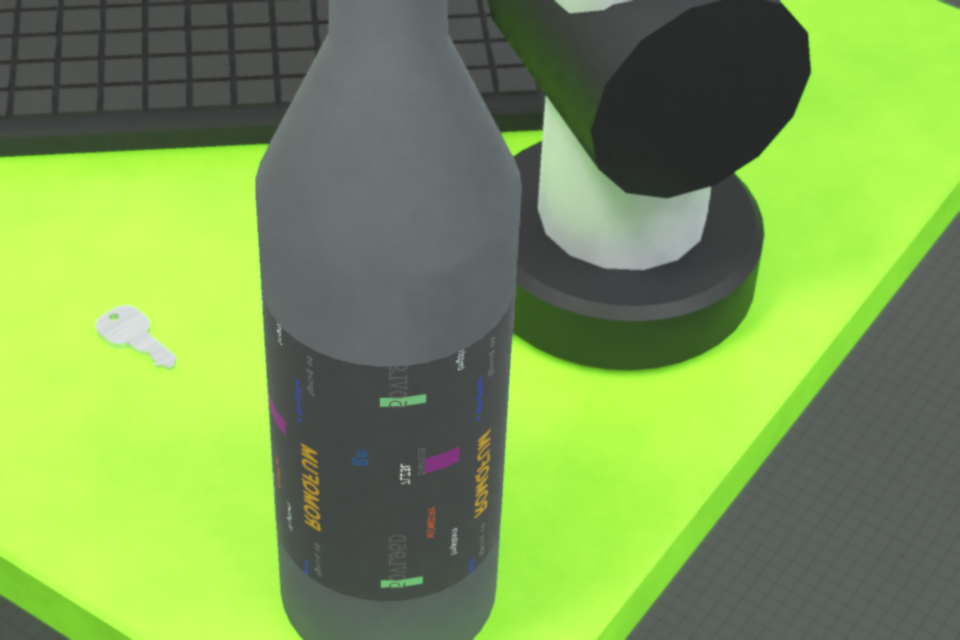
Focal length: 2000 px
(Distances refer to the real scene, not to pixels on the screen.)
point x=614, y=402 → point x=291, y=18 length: 257 mm
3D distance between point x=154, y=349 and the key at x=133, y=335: 11 mm
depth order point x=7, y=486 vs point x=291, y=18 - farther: point x=291, y=18
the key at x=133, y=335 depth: 778 mm
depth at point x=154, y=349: 773 mm
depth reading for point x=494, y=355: 589 mm
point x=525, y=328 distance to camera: 776 mm
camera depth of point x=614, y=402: 765 mm
